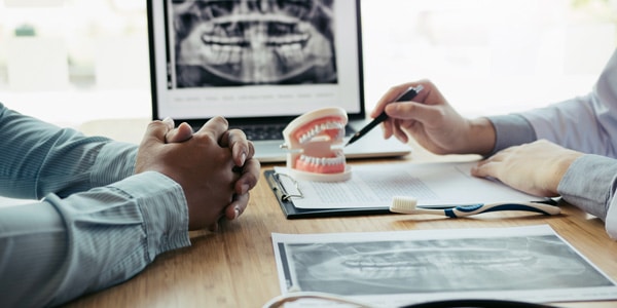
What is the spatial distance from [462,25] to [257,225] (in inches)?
110

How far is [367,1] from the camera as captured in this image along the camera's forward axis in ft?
11.0

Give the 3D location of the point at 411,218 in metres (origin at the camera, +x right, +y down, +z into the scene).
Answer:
(0.13, 0.08, 0.96)

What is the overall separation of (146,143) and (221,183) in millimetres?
128

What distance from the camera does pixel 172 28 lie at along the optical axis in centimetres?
153

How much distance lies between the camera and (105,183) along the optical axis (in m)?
1.06

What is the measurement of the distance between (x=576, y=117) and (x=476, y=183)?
0.32 m

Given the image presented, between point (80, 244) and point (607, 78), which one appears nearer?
point (80, 244)

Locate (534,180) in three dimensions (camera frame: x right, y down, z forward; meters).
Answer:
(0.32, 0.04, 1.05)

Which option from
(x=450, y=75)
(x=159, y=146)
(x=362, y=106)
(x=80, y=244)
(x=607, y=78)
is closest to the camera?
(x=80, y=244)

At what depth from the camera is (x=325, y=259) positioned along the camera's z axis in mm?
796

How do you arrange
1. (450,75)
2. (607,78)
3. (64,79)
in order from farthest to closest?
(450,75) → (64,79) → (607,78)

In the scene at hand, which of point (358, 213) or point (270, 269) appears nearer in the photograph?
point (270, 269)

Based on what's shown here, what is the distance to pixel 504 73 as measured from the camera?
3.45 metres

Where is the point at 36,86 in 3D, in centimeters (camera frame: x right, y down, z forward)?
(-106, -26, 290)

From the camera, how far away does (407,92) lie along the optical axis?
1.30m

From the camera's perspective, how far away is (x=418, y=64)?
3.63m

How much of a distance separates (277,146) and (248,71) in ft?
0.85

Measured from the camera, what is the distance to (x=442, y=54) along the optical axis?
364 cm

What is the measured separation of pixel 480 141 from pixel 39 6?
235 cm

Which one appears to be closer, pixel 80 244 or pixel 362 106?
pixel 80 244

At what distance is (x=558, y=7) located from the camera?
3648 millimetres

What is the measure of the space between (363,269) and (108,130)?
0.94 m
